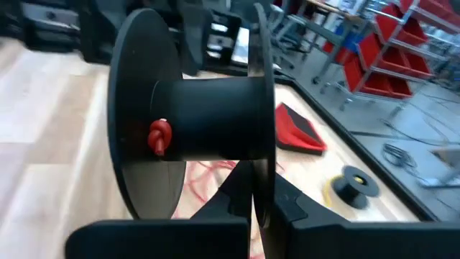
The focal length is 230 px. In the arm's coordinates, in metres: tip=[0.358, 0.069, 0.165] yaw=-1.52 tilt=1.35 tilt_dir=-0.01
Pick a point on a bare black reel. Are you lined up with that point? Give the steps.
Bare black reel: at (194, 133)
Going straight down, the gripper lands: below the picture
Error right in the picture ≈ -0.030 m
Error up in the picture ≈ -0.003 m
Picture right, in the arm's axes = (cos(yaw), sin(yaw)) = (cos(-1.52), sin(-1.52)) = (0.051, -0.999)
Picture up, in the arm's axes = (-sin(yaw), cos(yaw)) = (0.999, 0.051)
Move = error right × picture right + error up × picture up = -0.030 × (0.051, -0.999) + (-0.003) × (0.999, 0.051) = (-0.005, 0.030) m
Goal = tip + move = (0.358, 0.069) + (-0.005, 0.030) = (0.353, 0.099) m
Distance to move = √((-0.005)² + 0.030²) = 0.030 m
Lined up (within 0.02 m)? 0.030 ≥ 0.02, so no
